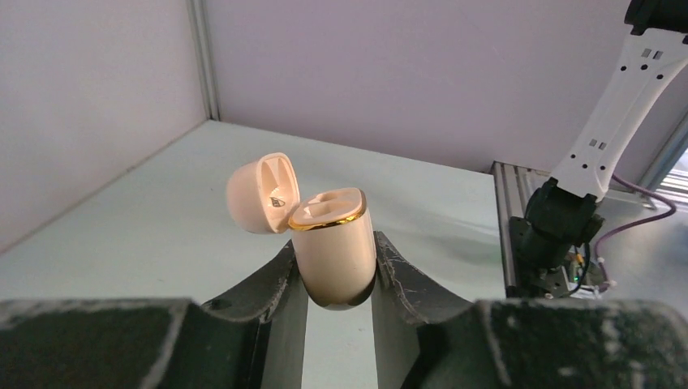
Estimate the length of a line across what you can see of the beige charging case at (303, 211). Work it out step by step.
Physical span ≈ 4.7 cm
Edges: (254, 161), (372, 281)
Span in the image = sqrt((372 - 254)^2 + (281 - 161)^2) = 168 px
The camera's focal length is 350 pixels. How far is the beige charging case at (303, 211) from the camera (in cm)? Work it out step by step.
Distance = focal length * physical span / span in the image = 350 * 4.7 / 168 = 9.8 cm
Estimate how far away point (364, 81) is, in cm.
78.1
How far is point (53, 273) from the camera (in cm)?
47.7
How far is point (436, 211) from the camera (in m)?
0.65
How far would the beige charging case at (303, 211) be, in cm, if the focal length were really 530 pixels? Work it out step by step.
Distance = focal length * physical span / span in the image = 530 * 4.7 / 168 = 14.8 cm
